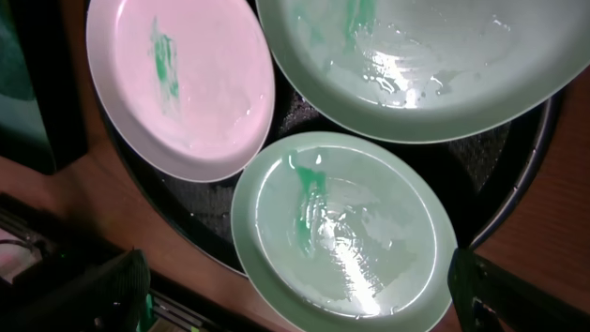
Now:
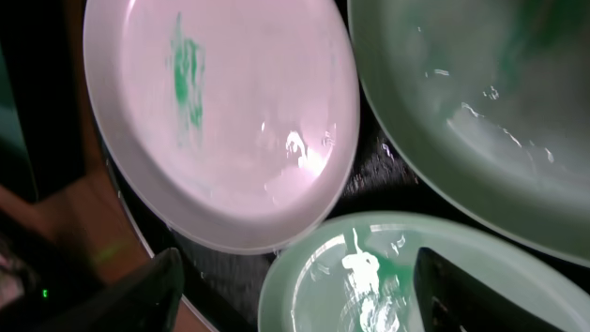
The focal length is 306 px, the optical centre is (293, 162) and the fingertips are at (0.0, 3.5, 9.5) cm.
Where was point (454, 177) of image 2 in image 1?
[334, 106]
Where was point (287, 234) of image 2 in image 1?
[243, 163]
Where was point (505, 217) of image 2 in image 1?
[365, 126]
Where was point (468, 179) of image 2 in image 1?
[343, 106]
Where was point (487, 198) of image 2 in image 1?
[354, 116]
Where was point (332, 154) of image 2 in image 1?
[265, 103]
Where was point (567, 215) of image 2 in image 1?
[396, 119]
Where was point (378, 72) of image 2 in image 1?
[284, 47]
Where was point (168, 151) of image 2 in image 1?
[155, 118]
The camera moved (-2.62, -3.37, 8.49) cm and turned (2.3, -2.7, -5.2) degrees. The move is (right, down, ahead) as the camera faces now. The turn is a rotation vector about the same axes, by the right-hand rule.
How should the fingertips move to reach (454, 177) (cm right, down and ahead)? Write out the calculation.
Same point in image 1: (334, 106)
Lens distortion: small
With the camera's turn undone = (334, 106) rotated by (-2.3, 2.7, 5.2) degrees = (353, 123)
Parallax in x = 353 - 454 = -101 px
Pixels from centre = 353 - 293 = 60 px
Depth = (focal length * move right - pixels from centre * move ahead) / parallax = (306 * (-2.62) - 60 * 8.49) / (-101) = (-801.72 - 509.4) / (-101) = -1311.12 / (-101) = 13.0 cm
Right of the camera = (x - centre x) * depth / focal length = (454 - 293) * 13.0 / 306 = 6.8 cm
Down from the camera = (y - centre y) * depth / focal length = (177 - 162) * 13.0 / 306 = 0.6 cm
Offset = (right, down, depth) - fingertips = (6.8, 0.6, 13.0) - (0.0, 3.5, 9.5) = (6.8, -2.9, 3.5) cm
Would the fingertips close on that exact spot? no
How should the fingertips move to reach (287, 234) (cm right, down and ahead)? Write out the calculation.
Same point in image 1: (243, 163)
Lens distortion: small
With the camera's turn undone = (243, 163) rotated by (-2.3, 2.7, 5.2) degrees = (257, 171)
Parallax in y = 171 - 234 = -63 px
Pixels from centre = 171 - 162 = 9 px
Depth = (focal length * move down - pixels from centre * move ahead) / parallax = (306 * (-3.37) - 9 * 8.49) / (-63) = (-1031.22 - 76.41) / (-63) = -1107.63 / (-63) = 17.6 cm
Right of the camera = (x - centre x) * depth / focal length = (287 - 293) * 17.6 / 306 = -0.3 cm
Down from the camera = (y - centre y) * depth / focal length = (234 - 162) * 17.6 / 306 = 4.1 cm
Offset = (right, down, depth) - fingertips = (-0.3, 4.1, 17.6) - (0.0, 3.5, 9.5) = (-0.3, 0.6, 8.1) cm
Would the fingertips close on that exact spot? no
